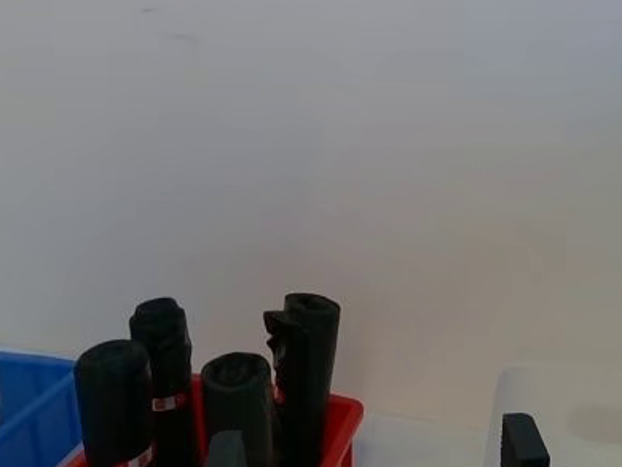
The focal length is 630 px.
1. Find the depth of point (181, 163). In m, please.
0.616
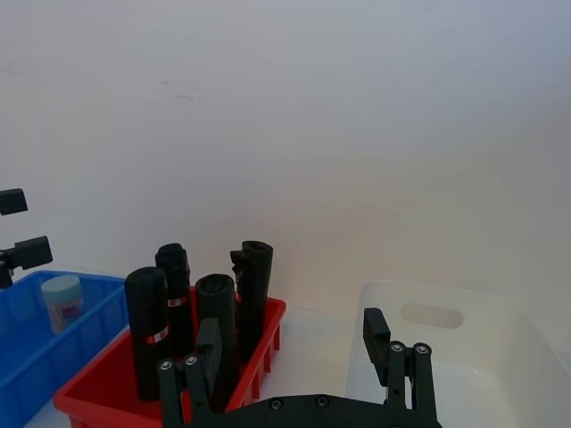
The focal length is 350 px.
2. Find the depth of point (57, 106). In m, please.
0.634
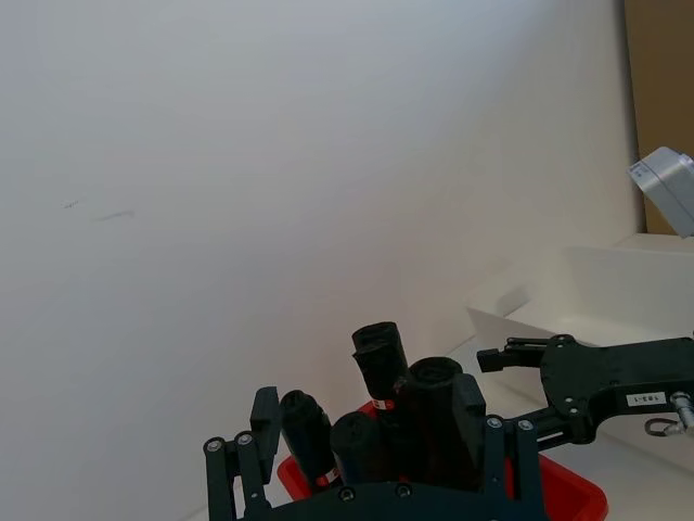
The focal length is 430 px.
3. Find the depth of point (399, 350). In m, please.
0.426
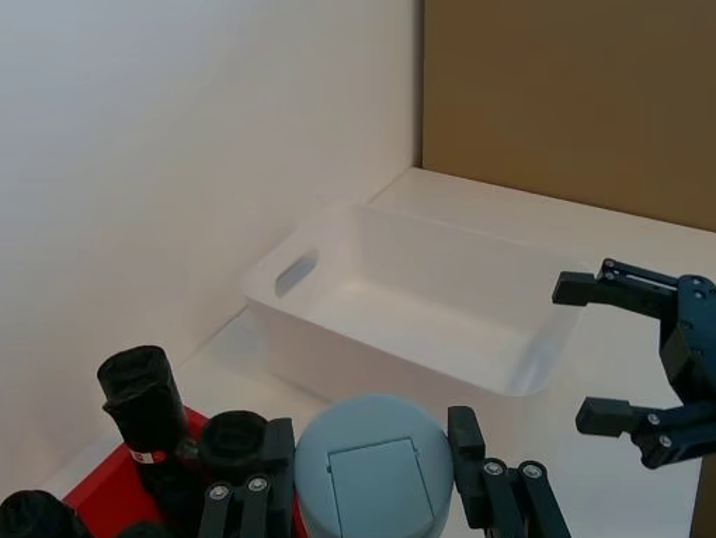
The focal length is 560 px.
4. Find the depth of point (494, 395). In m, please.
0.412
